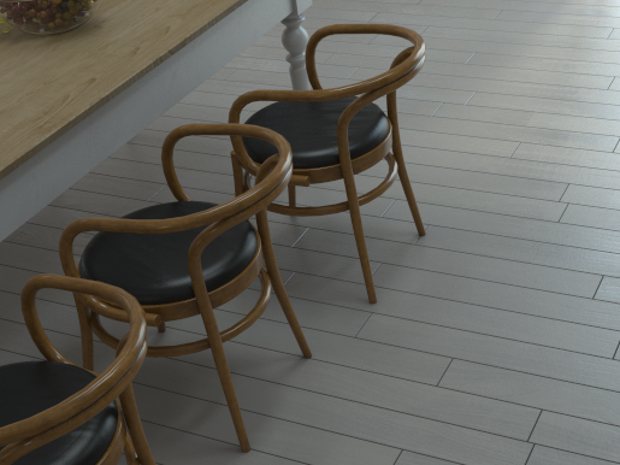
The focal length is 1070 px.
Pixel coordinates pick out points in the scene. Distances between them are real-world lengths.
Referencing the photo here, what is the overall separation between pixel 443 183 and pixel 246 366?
1172 millimetres

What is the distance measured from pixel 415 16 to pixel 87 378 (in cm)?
344

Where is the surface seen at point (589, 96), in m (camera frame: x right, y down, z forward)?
(1.13, -0.54, 4.32)

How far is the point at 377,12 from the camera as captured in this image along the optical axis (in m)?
5.41

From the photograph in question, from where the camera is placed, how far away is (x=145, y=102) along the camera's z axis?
10.1 ft

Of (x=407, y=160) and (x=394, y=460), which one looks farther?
(x=407, y=160)

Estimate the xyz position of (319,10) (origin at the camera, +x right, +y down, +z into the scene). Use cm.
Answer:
(5, -113, 553)

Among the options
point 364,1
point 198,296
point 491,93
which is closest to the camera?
point 198,296

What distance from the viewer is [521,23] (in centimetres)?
507

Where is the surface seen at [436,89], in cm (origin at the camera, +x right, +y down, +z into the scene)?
(54, -60, 455)

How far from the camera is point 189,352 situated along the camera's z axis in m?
2.66

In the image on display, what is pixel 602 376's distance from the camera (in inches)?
113

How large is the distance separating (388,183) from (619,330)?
81 centimetres

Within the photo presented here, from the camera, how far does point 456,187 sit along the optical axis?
3822mm

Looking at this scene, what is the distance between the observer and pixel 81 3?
10.3 feet

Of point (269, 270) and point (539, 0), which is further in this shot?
point (539, 0)

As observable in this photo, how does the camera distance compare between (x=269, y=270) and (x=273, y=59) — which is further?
(x=273, y=59)

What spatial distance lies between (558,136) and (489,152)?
0.92ft

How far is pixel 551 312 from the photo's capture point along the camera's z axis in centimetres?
313

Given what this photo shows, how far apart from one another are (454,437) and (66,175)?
47.8 inches

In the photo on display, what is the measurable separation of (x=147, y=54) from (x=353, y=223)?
765 millimetres

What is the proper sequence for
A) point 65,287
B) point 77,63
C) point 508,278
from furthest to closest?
point 508,278, point 77,63, point 65,287

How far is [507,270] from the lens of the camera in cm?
334
